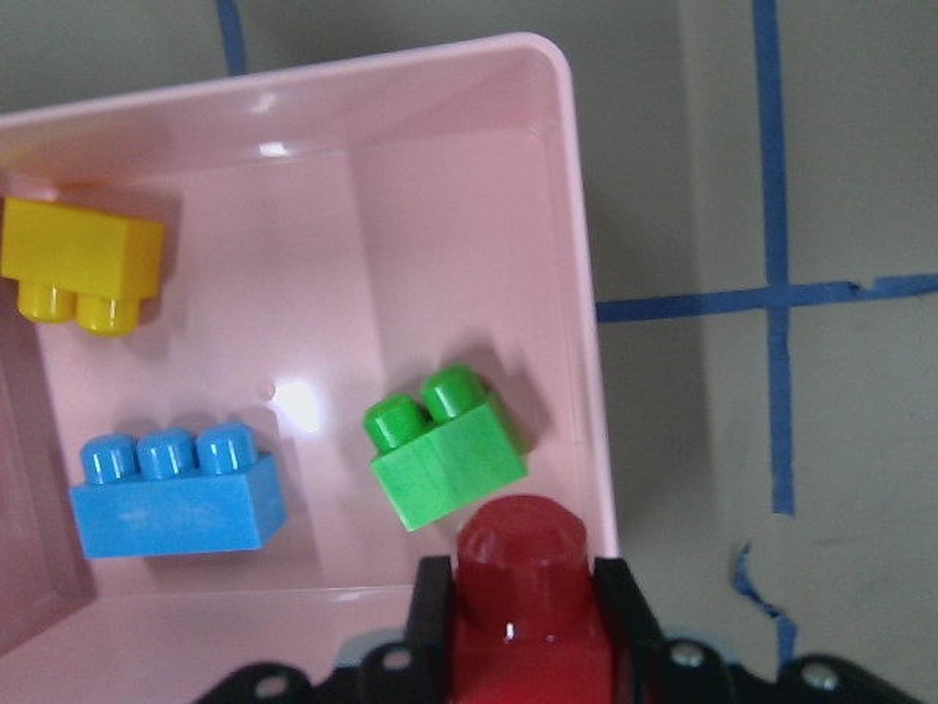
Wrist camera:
Relative to the camera, the blue brick sits at a depth of 29.2 centimetres.
The distance of the box at x=373, y=216 from the blue brick at x=161, y=495 is about 15.0 centimetres.
To grasp the blue brick, the gripper must open about 5.6 centimetres.
Along its longest axis, the blue brick measures 8.7 centimetres.
